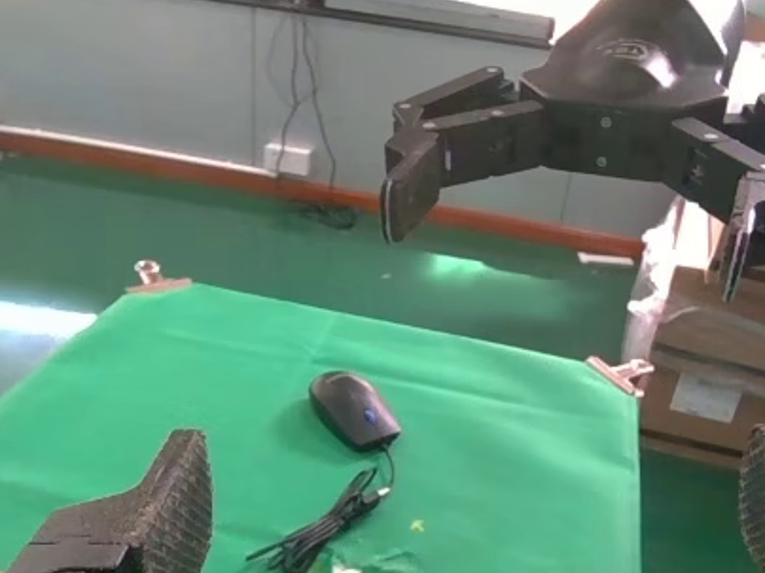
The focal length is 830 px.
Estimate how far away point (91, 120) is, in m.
3.304
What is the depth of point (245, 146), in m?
3.230
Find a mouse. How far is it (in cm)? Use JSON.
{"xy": [353, 409], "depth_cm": 77.4}
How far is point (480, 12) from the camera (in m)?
2.786
